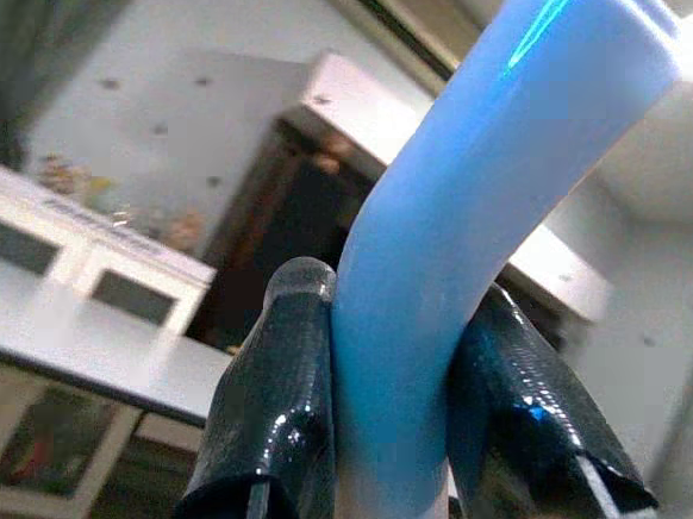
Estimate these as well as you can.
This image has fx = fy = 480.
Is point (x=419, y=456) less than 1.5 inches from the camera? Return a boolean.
false
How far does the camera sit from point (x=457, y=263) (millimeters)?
Depth: 66 millimeters.
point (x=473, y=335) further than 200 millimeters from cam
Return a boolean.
false
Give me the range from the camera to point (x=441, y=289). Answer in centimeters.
I'd estimate 6.7 centimeters.
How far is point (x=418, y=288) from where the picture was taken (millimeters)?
The camera is 67 millimeters from point (x=418, y=288).
